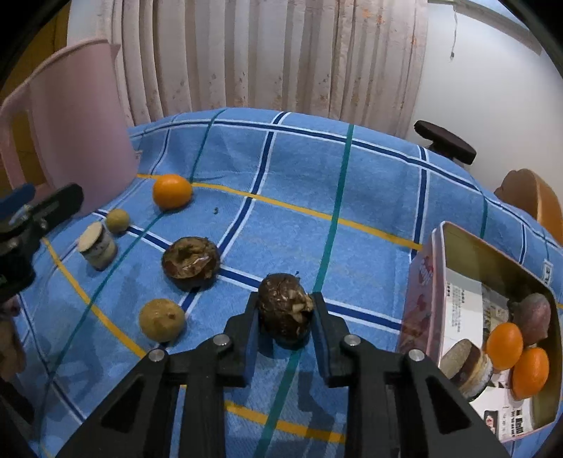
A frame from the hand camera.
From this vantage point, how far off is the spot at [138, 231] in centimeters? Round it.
17

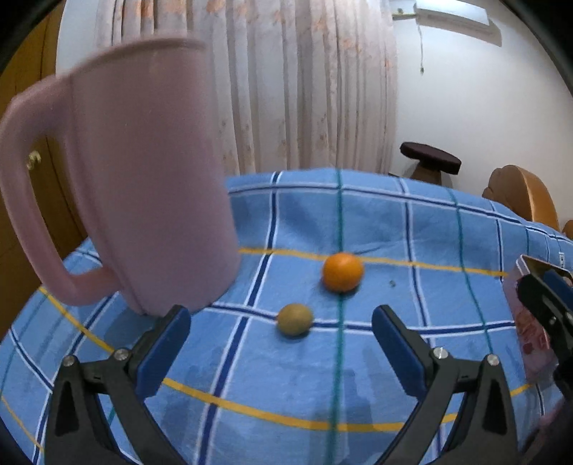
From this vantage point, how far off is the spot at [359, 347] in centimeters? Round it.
14

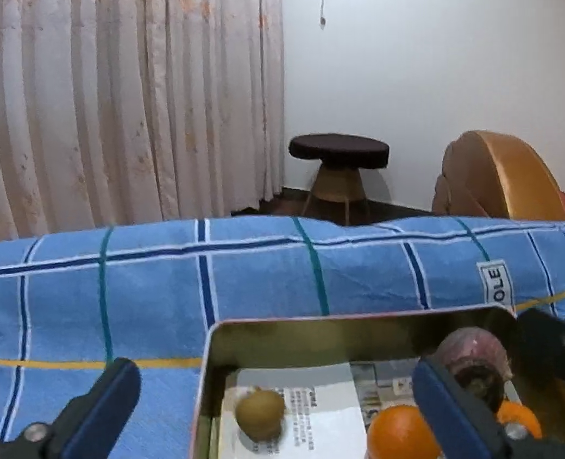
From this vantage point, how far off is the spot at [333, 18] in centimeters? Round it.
200

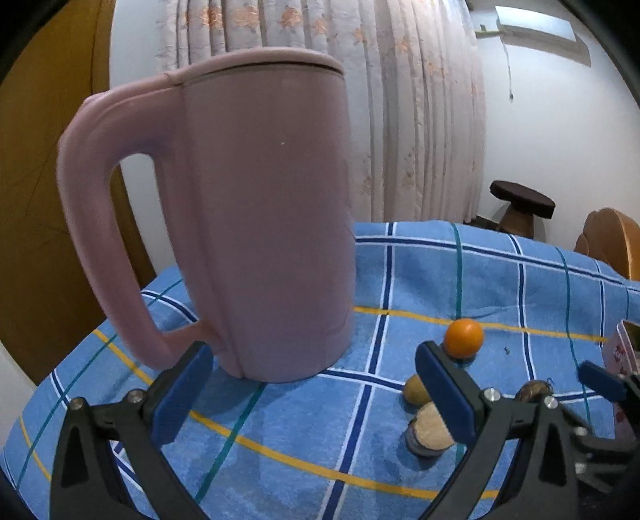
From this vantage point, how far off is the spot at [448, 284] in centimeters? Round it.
22

